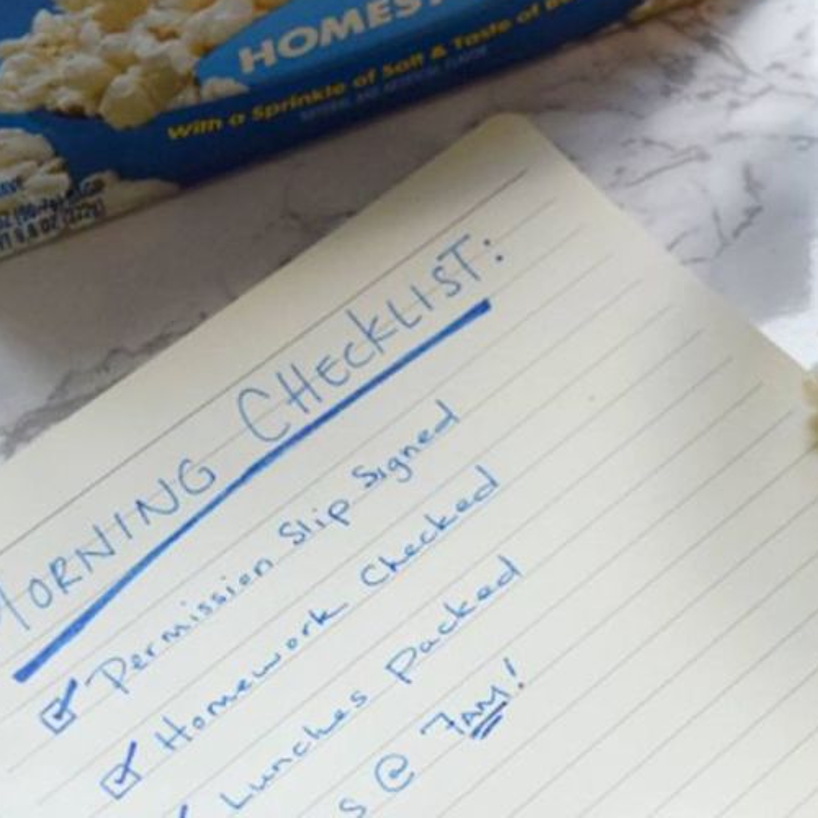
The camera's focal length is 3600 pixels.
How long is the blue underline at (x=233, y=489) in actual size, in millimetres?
approx. 94mm
